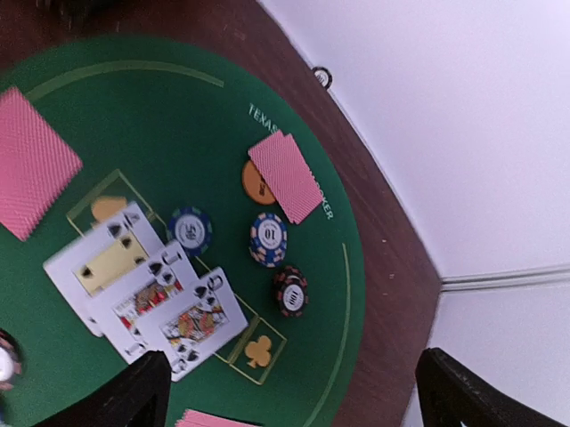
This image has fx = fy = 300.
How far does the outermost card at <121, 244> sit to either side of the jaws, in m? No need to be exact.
left 0.13
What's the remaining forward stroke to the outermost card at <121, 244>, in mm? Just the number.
111
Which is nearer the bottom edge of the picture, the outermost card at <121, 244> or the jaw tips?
the jaw tips
